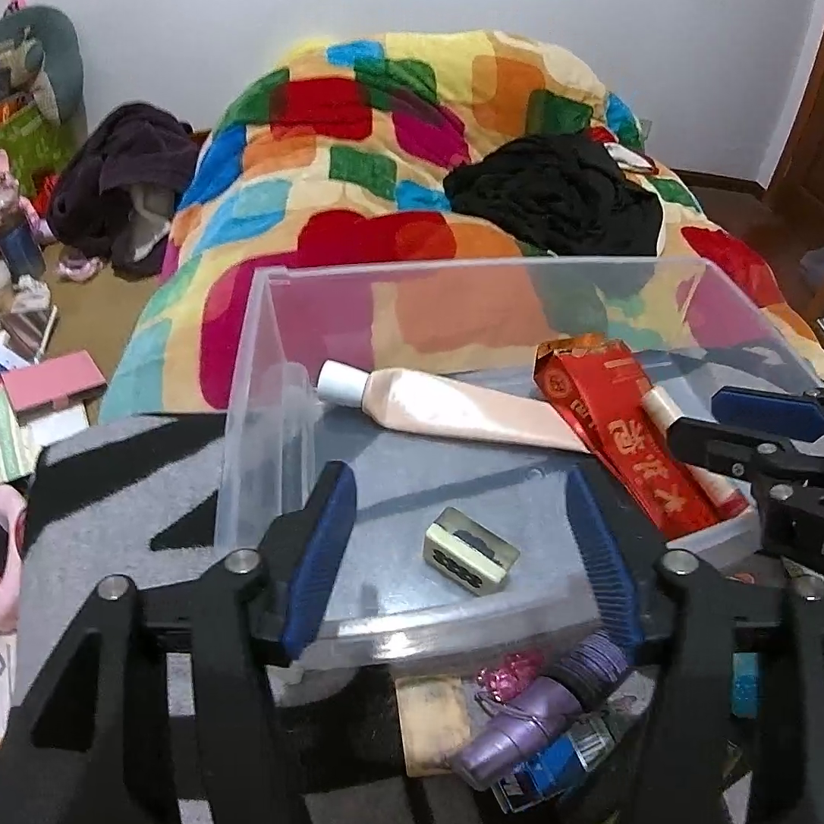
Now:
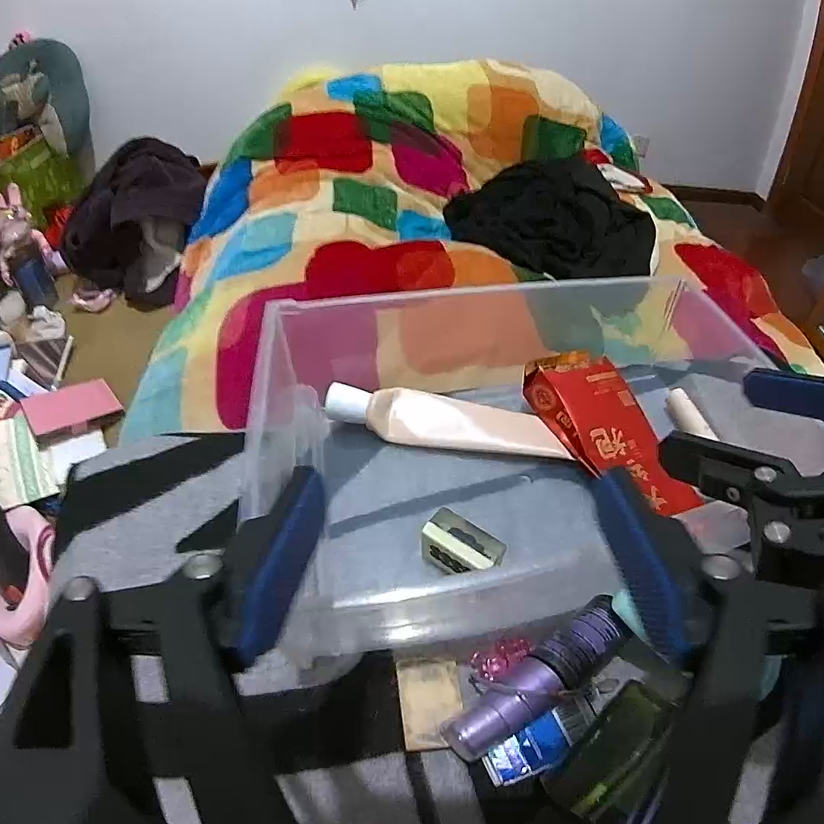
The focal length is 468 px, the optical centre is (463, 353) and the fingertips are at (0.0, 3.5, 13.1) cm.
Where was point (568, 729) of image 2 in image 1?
[583, 752]
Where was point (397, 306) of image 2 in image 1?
[394, 279]
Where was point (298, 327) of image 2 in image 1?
[288, 298]
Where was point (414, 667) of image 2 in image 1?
[415, 685]
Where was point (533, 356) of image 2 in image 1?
[543, 338]
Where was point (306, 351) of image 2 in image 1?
[296, 325]
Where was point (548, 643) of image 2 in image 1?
[563, 660]
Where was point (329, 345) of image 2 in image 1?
[321, 319]
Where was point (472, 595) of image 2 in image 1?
[480, 605]
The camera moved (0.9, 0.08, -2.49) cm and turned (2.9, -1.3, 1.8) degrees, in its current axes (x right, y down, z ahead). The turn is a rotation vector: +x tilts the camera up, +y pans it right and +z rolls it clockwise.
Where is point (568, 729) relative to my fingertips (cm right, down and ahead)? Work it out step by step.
Same point in image 1: (583, 752)
Lens distortion: too large to triangulate
Depth: about 13.4 cm
Right of the camera: about 4.1 cm
Down from the camera: about 14.6 cm
From the fingertips = (right, down, depth) - fingertips = (4.1, 14.6, 13.4) - (0.0, 3.5, 13.1) = (4.1, 11.1, 0.3) cm
Is that point where the fingertips would close? no
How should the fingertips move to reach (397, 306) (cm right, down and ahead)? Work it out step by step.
Same point in image 1: (394, 279)
Lens distortion: small
Corrected for the turn = (394, 279) rotated by (-2.9, 1.3, -1.8) degrees = (403, 305)
Parallax in x = 403 - 397 = 6 px, too small to triangulate
Depth: about 24.5 cm
Right of the camera = (x - centre x) * depth / focal length = (397 - 463) * 24.5 / 468 = -3.5 cm
Down from the camera = (y - centre y) * depth / focal length = (306 - 353) * 24.5 / 468 = -2.5 cm
From the fingertips = (right, down, depth) - fingertips = (-3.5, -2.5, 24.5) - (0.0, 3.5, 13.1) = (-3.5, -6.0, 11.4) cm
Is that point where the fingertips would close? no
